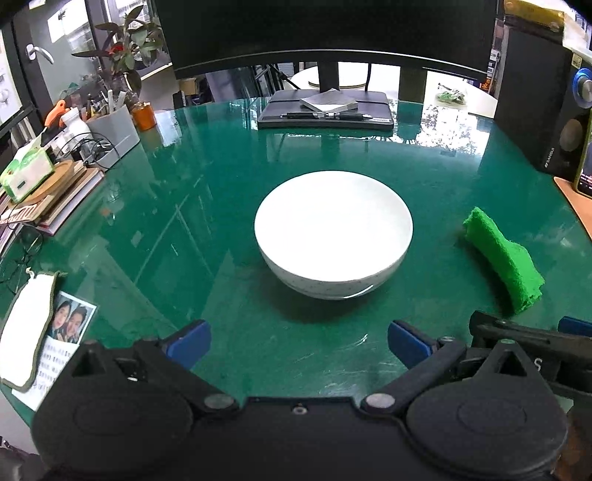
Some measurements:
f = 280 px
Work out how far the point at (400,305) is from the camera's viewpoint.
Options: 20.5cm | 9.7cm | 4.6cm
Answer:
20.5cm
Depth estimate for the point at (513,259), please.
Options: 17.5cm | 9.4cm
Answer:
17.5cm
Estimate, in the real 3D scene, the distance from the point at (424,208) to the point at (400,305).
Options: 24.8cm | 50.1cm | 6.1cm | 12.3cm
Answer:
12.3cm
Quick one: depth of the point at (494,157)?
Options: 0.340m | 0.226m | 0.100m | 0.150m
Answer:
0.340m
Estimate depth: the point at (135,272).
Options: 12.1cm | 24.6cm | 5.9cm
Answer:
24.6cm
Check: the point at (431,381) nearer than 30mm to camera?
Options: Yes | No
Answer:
No
